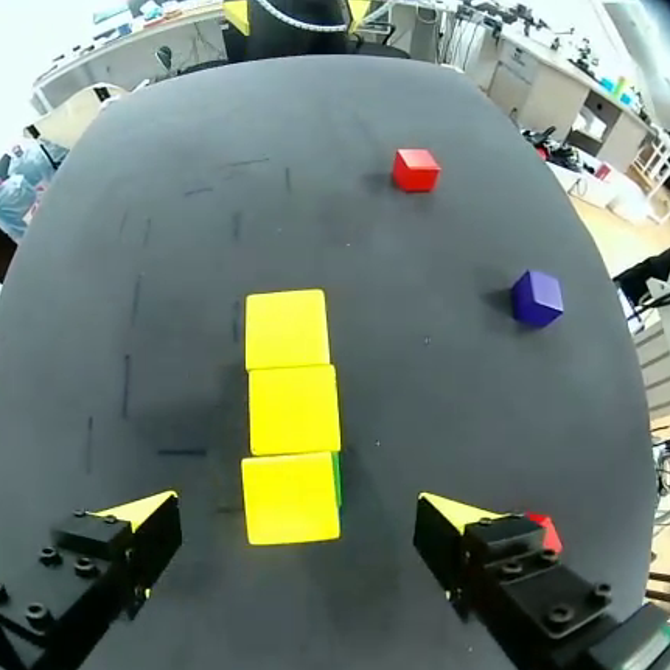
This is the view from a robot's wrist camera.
Prompt: To place the yellow cube seen at (289, 492) at the purple cube seen at (538, 305), which direction across the image would it travel, left or right?
Response: Right

Prompt: Could you check if the purple cube seen at (538, 305) is to the left or right of the red cube seen at (414, 170) in this image?
Response: Right

Prompt: does moving the yellow cube seen at (289, 492) to the purple cube seen at (538, 305) mean bringing it closer to the camera or farther from the camera?
Response: Farther

